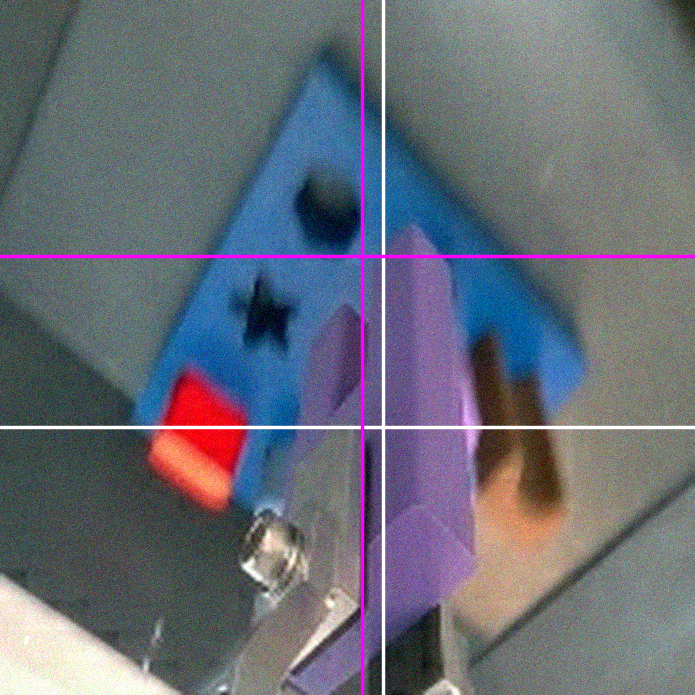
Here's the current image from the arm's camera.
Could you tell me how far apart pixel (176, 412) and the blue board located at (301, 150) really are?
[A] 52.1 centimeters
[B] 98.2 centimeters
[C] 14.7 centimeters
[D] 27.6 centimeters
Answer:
C
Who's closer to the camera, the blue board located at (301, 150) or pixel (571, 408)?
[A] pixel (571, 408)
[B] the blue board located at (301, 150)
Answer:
B
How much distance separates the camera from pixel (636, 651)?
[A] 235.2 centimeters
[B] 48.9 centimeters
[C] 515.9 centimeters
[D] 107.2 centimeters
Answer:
B
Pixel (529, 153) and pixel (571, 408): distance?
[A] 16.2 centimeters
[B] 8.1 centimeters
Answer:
A
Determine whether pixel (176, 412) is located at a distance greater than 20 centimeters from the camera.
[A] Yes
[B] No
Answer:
A
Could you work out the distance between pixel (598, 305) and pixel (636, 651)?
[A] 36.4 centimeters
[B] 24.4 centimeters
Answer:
B
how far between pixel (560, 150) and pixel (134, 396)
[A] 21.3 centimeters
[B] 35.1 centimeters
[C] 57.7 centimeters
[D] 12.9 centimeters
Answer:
B
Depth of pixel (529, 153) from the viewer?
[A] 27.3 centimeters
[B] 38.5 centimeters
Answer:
B
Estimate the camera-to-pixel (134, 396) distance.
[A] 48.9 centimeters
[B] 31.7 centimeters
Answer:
A
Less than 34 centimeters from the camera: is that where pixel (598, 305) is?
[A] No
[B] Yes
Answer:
A
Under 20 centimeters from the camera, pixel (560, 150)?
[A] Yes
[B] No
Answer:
B
